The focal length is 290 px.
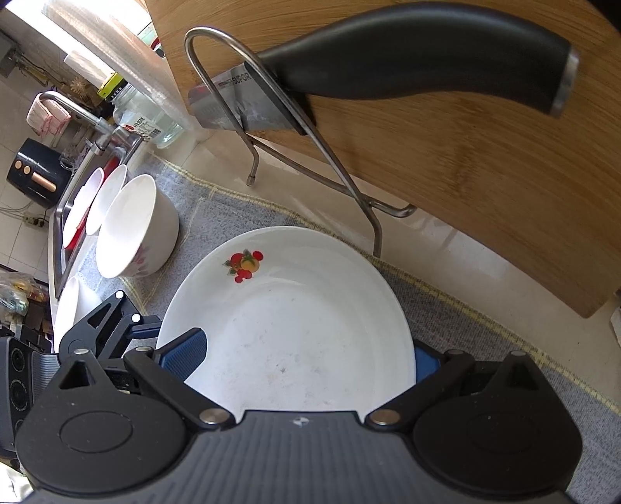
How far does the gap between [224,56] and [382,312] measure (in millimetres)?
169

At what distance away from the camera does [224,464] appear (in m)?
0.043

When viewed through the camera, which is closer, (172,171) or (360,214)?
(360,214)

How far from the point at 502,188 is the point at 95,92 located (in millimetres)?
1120

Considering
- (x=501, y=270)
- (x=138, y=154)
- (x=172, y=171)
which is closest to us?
(x=501, y=270)

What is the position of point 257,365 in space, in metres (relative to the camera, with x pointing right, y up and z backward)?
(-0.029, -0.066, -0.181)

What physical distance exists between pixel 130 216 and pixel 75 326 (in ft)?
0.418

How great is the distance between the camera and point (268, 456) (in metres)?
0.045

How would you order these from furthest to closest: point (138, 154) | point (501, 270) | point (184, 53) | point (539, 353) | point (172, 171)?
point (138, 154) > point (172, 171) > point (184, 53) > point (501, 270) > point (539, 353)

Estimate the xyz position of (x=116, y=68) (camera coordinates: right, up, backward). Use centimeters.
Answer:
(-20.7, 22.2, -21.9)

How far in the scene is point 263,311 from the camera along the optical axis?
0.191 m

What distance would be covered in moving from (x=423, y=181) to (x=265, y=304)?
128 mm

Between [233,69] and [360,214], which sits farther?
[360,214]

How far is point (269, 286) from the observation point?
0.631 feet

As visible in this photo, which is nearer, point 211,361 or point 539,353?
point 539,353

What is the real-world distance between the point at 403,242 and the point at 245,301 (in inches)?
4.43

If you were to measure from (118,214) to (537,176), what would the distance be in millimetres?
351

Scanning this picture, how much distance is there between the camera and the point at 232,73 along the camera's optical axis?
0.133m

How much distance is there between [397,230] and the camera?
0.172 metres

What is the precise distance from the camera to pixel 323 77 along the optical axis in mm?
81

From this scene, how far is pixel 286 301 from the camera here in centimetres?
18.4

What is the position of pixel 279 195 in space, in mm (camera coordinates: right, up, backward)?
(-17, 56, -227)

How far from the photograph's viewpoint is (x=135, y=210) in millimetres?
256
